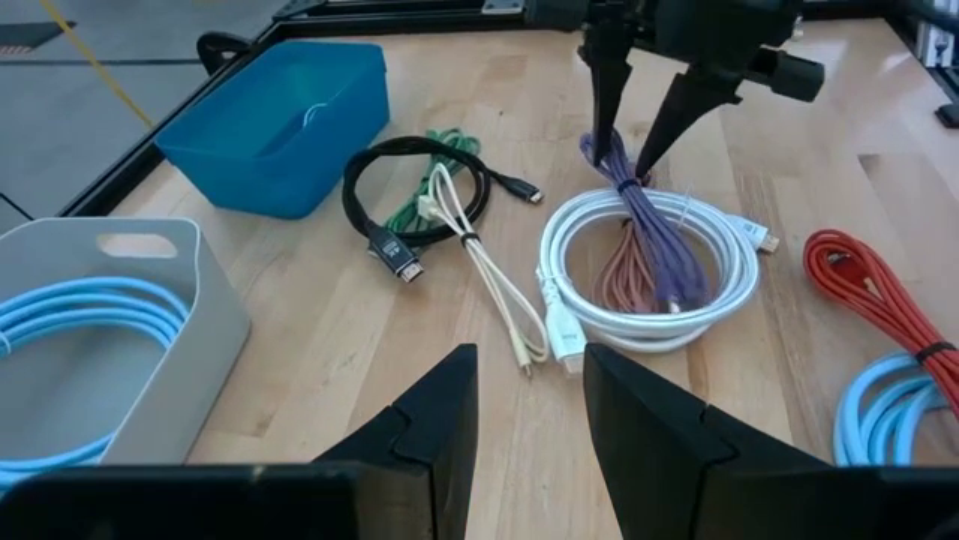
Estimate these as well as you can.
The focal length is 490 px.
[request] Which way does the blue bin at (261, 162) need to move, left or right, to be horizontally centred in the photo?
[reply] Right.
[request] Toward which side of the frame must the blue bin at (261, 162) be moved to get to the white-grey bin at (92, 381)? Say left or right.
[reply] Left.
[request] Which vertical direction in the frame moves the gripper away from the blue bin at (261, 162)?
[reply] Down.
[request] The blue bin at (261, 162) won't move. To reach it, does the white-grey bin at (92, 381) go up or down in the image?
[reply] Up.
